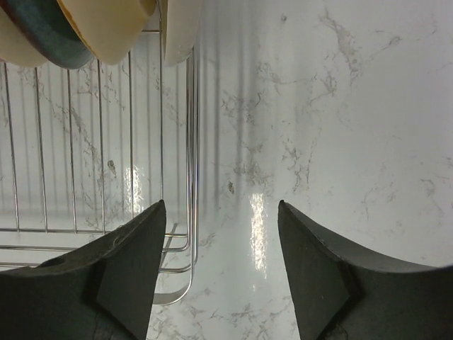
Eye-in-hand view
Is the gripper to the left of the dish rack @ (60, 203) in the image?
No
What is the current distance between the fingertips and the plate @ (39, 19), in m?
0.137
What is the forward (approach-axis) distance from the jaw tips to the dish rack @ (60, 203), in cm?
8.7
